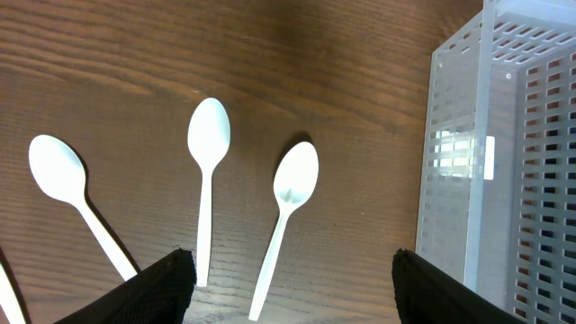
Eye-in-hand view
sideways move needed to align with the spoon seen at <297, 174>? (Unit: meters) Digits only. Count left as positive.

-0.007

Relative to the fingertips, is the white handle seen at <109, 244> or the white basket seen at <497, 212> nearer?

white handle

After a 0.3 m push forward along its pointing axis, is the end effector still shy of the spoon seen at <297, 174>?

No

